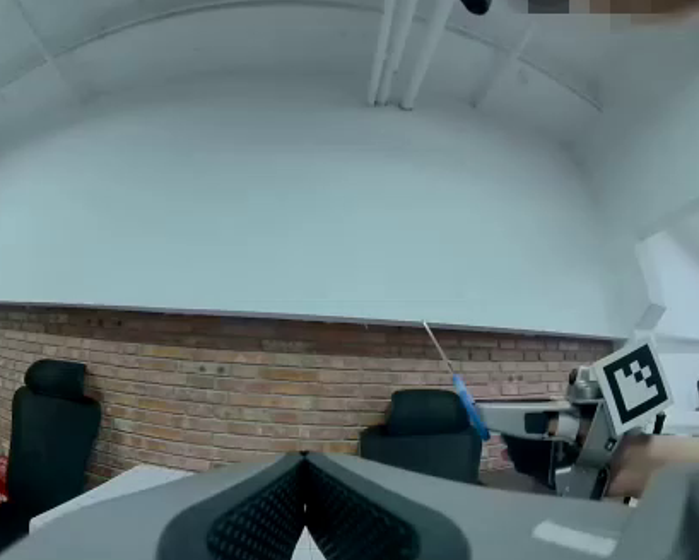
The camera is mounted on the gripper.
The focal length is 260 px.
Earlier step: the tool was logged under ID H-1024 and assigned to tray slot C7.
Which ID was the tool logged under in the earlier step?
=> The tool was logged under ID H-1024.
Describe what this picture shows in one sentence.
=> A wide-angle view of a room with a white upper wall above brickwork, dark office chairs, and a second gripper on the right holding a thin tool with a blue handle.
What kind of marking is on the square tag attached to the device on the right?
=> A black-and-white blocky marker pattern
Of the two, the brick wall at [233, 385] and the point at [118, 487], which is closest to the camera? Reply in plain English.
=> The point at [118, 487], I think.
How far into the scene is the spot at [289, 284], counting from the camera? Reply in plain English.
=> I'd estimate 962 millimetres.
